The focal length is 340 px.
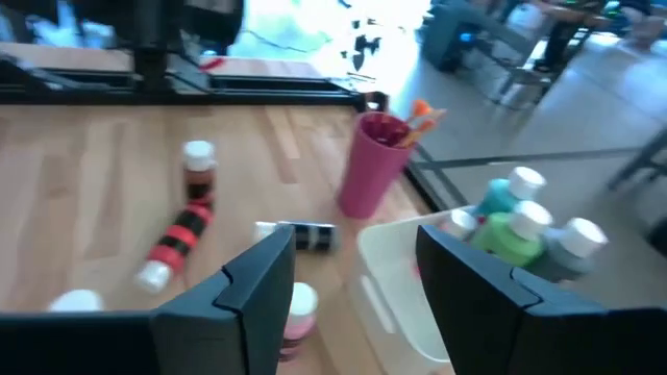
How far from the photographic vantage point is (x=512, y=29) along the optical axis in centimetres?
288.6

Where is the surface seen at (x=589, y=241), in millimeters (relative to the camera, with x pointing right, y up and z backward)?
(218, -48, -284)

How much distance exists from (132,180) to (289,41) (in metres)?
2.74

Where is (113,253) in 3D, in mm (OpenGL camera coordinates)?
(-226, -72, -348)

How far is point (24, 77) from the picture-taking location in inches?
18.14

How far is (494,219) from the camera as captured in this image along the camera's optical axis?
1.028 ft

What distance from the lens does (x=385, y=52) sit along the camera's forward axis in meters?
3.42

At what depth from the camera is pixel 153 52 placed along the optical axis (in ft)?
1.64

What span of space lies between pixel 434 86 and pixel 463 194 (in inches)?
55.85

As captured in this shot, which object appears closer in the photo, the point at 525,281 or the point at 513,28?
the point at 525,281

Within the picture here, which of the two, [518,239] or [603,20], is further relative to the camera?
[603,20]

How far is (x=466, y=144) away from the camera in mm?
2447

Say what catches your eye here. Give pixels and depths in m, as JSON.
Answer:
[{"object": "pink bottle", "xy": [299, 306], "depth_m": 0.250}, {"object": "tray", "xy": [401, 281], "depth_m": 0.404}]

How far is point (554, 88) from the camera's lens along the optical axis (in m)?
3.74

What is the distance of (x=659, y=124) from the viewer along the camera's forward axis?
3517 millimetres

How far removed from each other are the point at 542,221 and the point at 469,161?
7.017 feet

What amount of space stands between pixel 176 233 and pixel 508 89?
3.39 metres

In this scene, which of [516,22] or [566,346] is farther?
[516,22]
